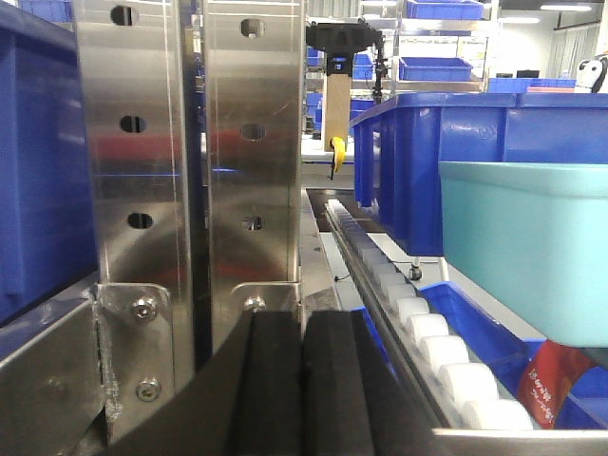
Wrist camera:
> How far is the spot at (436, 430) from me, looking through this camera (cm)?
In camera coordinates, the spot at (436, 430) has a depth of 22.1 centimeters.
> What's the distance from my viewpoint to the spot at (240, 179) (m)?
The spot at (240, 179) lies at roughly 0.243 meters from the camera.
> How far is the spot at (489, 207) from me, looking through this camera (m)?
The spot at (489, 207) has a depth from the camera of 0.365 meters.
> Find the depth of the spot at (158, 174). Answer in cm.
The depth of the spot at (158, 174) is 23.7 centimeters.
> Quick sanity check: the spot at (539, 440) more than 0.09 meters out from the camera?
yes
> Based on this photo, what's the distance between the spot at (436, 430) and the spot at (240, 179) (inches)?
distance from the spot at (436, 430) to the spot at (240, 179) is roughly 6.1 inches
